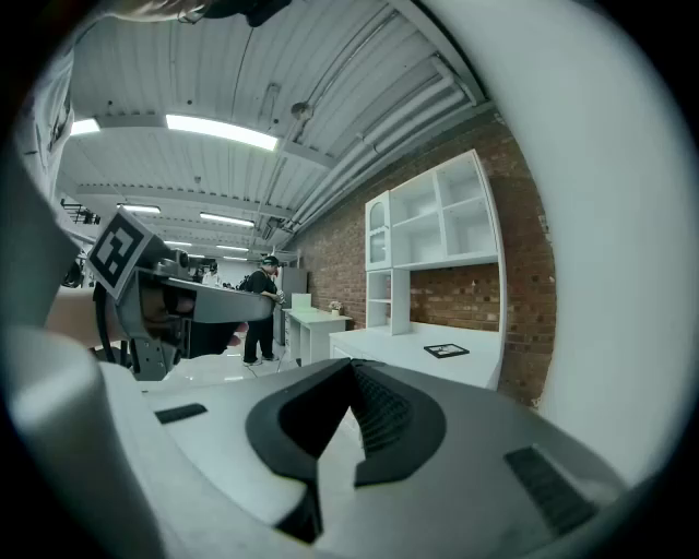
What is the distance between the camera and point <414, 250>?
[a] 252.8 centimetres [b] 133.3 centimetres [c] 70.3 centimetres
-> b
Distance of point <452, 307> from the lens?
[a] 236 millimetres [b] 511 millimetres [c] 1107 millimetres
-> c
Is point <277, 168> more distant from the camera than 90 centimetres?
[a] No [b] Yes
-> b
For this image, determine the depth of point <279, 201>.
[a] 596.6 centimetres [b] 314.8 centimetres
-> b
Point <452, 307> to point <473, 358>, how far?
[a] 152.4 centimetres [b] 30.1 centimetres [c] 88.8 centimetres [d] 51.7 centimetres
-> d
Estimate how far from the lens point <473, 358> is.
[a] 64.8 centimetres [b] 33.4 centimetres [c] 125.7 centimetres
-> a
